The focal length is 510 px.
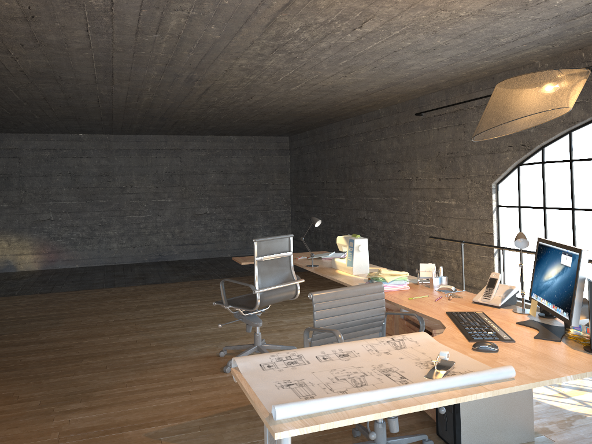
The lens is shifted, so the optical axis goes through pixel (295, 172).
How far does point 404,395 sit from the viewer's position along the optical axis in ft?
5.23

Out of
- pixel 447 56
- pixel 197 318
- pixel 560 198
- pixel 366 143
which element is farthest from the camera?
pixel 560 198

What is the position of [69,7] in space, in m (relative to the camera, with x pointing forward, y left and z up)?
(3.09, 1.37, 1.00)

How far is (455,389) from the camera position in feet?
5.40

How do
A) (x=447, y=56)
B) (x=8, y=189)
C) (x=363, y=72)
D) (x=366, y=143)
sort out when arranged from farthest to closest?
(x=8, y=189)
(x=366, y=143)
(x=363, y=72)
(x=447, y=56)

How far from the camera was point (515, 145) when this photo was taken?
505 centimetres

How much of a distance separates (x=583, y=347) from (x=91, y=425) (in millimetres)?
2707

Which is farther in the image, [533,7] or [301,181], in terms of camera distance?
[301,181]

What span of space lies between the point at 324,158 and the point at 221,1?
21.8 ft

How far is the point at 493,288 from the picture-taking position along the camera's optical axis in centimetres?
278

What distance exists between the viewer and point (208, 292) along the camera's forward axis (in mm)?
6875

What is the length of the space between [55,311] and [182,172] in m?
4.98

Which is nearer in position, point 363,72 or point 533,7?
point 533,7

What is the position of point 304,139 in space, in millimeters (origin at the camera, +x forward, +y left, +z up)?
(10539, -185, 678)

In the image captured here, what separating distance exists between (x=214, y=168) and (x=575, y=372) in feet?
31.3

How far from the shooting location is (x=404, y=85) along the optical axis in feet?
18.9

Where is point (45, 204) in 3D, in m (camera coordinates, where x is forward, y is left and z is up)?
(9.78, 4.79, -0.62)

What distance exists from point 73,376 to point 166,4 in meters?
2.84

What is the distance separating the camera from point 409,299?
294cm

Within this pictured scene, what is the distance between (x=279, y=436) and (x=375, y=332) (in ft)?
5.06

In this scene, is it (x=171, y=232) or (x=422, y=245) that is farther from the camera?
(x=171, y=232)

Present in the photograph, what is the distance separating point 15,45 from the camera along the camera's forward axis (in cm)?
385

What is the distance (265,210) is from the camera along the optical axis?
36.9 ft
